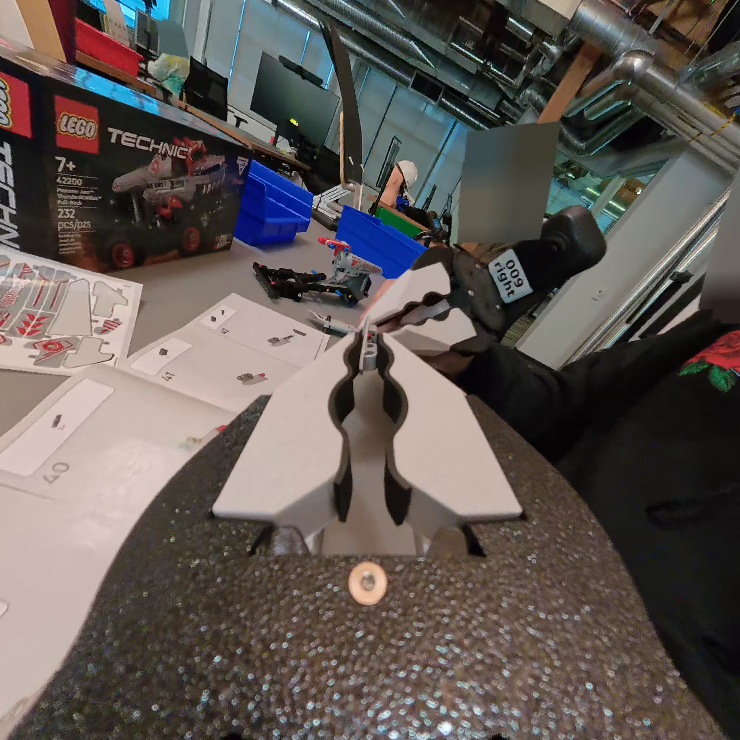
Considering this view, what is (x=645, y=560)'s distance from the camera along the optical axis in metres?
0.208

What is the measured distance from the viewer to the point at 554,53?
3.060 metres

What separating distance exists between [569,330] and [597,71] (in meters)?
2.633

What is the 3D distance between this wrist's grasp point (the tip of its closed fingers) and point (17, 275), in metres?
0.275

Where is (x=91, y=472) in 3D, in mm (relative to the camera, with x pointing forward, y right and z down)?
(150, -135, 50)

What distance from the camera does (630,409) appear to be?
0.306 metres

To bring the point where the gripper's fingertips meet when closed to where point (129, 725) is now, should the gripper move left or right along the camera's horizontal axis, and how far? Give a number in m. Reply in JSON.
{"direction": "left", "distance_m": 0.029}

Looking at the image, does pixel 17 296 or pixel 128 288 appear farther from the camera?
pixel 128 288

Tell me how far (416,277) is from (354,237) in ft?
2.401

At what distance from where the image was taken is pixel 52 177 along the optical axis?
217 millimetres

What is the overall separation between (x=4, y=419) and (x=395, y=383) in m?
0.207

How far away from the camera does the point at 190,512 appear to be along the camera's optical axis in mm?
64

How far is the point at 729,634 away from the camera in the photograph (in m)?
0.168

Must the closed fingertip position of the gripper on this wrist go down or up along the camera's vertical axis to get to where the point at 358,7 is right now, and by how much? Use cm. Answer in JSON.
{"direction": "up", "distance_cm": 558.6}

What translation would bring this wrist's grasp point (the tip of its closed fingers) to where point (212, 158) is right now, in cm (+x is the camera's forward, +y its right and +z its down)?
(19.7, -17.8, -22.4)

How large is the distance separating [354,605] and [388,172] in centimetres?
262.6

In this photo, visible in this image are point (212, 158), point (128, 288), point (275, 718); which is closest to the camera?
point (275, 718)

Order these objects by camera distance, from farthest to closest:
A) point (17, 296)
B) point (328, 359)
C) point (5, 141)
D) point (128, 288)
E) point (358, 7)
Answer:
1. point (358, 7)
2. point (128, 288)
3. point (17, 296)
4. point (5, 141)
5. point (328, 359)

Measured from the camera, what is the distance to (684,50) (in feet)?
9.301

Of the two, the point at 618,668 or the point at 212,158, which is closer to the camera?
the point at 618,668

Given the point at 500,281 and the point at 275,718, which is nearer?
the point at 275,718

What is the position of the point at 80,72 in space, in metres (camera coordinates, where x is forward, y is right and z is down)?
(0.264, -0.246, -0.253)

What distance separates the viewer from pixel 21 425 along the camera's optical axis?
150 millimetres

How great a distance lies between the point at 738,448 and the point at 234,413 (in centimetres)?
34.7

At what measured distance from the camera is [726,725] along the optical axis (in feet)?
0.497

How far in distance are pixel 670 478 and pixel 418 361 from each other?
0.818 ft

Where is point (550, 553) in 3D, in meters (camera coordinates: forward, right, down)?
(0.058, 0.034, 0.034)
